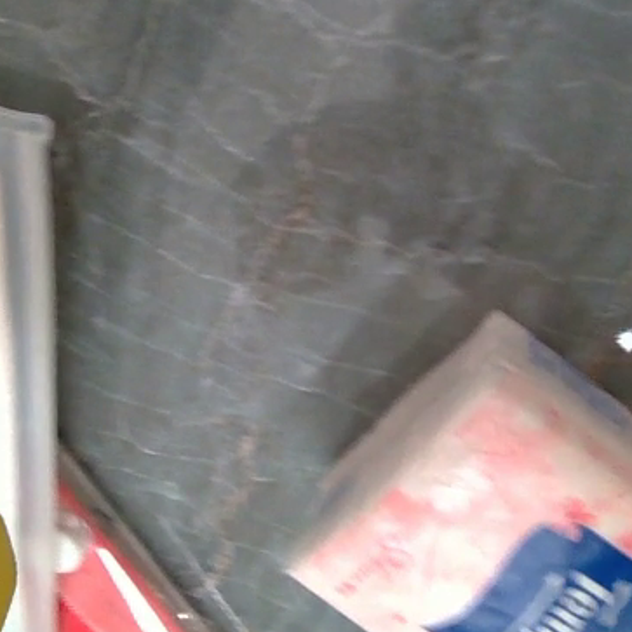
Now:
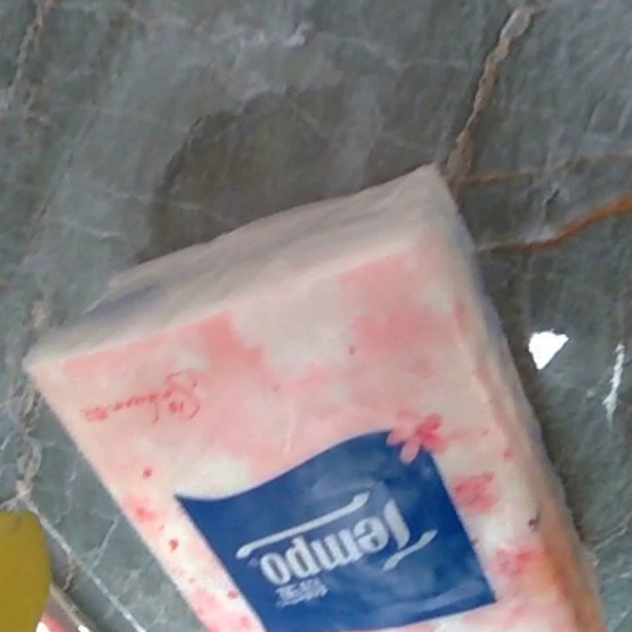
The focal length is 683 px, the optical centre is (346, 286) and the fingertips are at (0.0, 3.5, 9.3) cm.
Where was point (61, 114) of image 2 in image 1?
[283, 303]
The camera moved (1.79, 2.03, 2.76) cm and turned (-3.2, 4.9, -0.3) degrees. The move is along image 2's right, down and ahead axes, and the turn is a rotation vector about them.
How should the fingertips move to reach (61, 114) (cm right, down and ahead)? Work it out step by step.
Match in image 1: (283, 303)
Lens distortion: small
Corrected for the turn = (283, 303) rotated by (3.2, -4.9, 0.3) degrees = (223, 264)
Parallax in x = 223 - 61 = 162 px
Pixels from centre = 223 - 346 = -123 px
Depth = (focal length × move right - pixels from centre × move ahead) / parallax = (683 × 1.79 - (-123) × 2.76) / 162 = (1222.57 - (-339.48)) / 162 = 1562.05 / 162 = 9.6 cm
Right of the camera = (x - centre x) × depth / focal length = (61 - 346) × 9.6 / 683 = -4.0 cm
Down from the camera = (y - centre y) × depth / focal length = (114 - 286) × 9.6 / 683 = -2.4 cm
From the fingertips = (right, down, depth) - fingertips = (-4.0, -2.4, 9.6) - (0.0, 3.5, 9.3) = (-4.0, -5.9, 0.3) cm
Would the fingertips close on that exact spot? no
